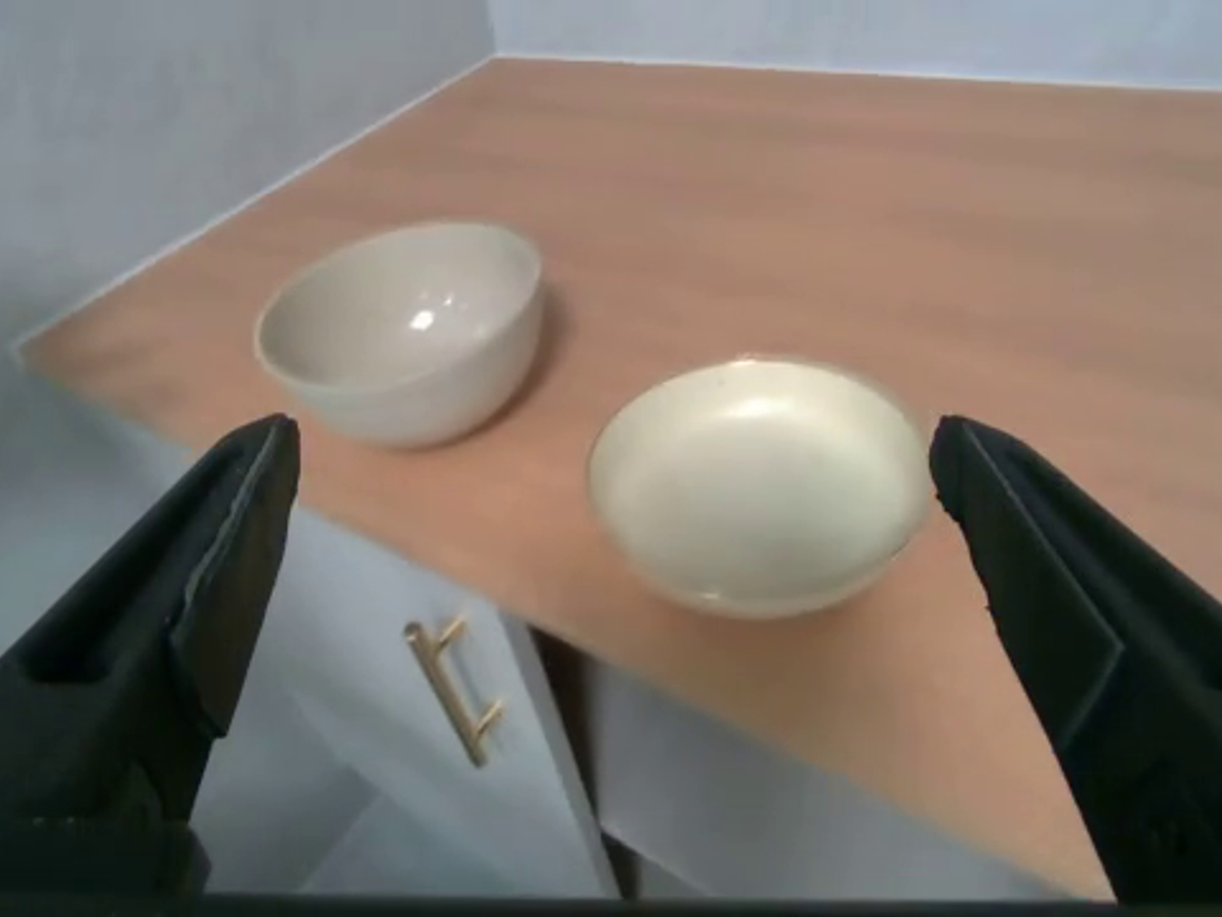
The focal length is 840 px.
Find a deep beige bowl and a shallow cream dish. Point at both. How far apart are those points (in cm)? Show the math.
Deep beige bowl: at (400, 324), depth ≈ 48.9 cm
Shallow cream dish: at (759, 480), depth ≈ 37.0 cm
Difference across the image ≈ 20.1 cm
Depth difference = 48.9 - 37.0 = 11.9 cm
Distance = sqrt(difference across the image^2 + depth difference^2) = sqrt(20.1^2 + 11.9^2) = 23.4 cm
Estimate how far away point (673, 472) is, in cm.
38.2
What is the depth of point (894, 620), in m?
0.31
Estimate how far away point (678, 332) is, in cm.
46.5
